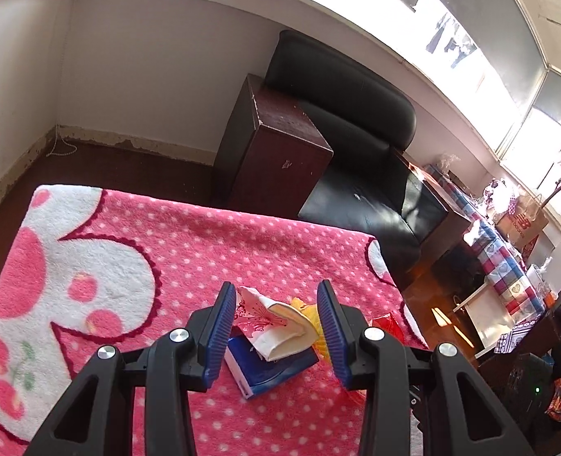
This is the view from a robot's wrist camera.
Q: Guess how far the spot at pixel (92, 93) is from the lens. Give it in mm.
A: 842 millimetres.
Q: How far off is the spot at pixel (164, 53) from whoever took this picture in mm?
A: 829 millimetres.
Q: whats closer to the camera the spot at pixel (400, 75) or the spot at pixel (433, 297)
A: The spot at pixel (400, 75).
